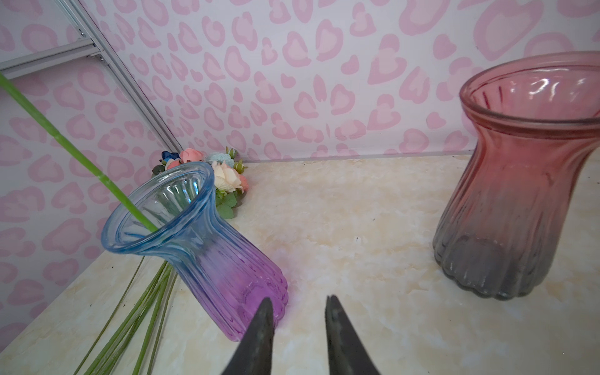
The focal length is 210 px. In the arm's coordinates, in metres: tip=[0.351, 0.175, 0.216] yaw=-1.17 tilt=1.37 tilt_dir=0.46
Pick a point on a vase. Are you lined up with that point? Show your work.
Vase: pixel (530, 102)
Going straight down, the gripper lands: below the picture
Offset right in the picture ≈ 0.197 m
Offset up in the picture ≈ 0.133 m
Picture right, in the arm's axes = (cos(yaw), sin(yaw)) = (cos(-1.17), sin(-1.17)) = (0.390, -0.921)
Picture up, in the arm's axes = (-sin(yaw), cos(yaw)) = (0.921, 0.390)
Move = offset right * picture right + offset up * picture up = 0.197 * (0.390, -0.921) + 0.133 * (0.921, 0.390) = (0.199, -0.130) m
Goal = tip + move = (0.351, 0.175) + (0.199, -0.130) = (0.550, 0.045) m
Length of the move = sqrt(0.199^2 + (-0.130)^2) = 0.238 m
Lined up (within 0.02 m)? 0.238 >= 0.02, so no
